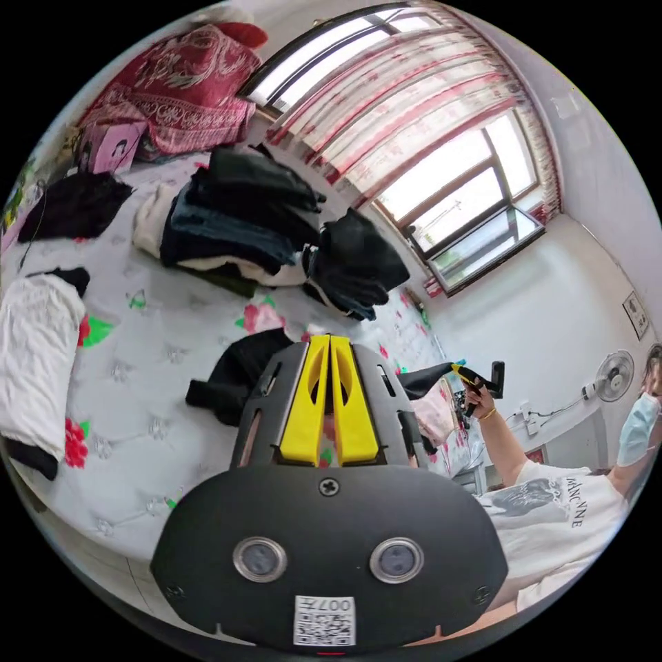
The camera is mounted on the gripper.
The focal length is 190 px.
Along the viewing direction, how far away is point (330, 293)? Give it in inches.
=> I'd estimate 30.0in.
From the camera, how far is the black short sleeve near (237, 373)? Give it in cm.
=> I'd say 38.5cm.
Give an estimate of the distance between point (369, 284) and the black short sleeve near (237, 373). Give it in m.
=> I'd say 0.598m.
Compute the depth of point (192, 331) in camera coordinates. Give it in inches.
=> Looks like 13.9in.
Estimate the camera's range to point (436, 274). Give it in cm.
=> Somewhere near 194.9cm.
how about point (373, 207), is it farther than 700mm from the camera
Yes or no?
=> yes
